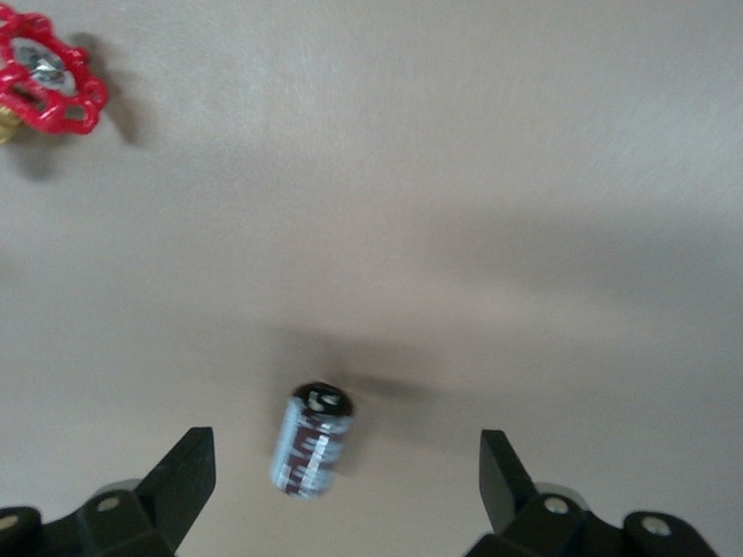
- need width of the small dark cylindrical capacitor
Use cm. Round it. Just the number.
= 3
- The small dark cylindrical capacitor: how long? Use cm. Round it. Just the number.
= 5
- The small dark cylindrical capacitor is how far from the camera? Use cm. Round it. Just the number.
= 20
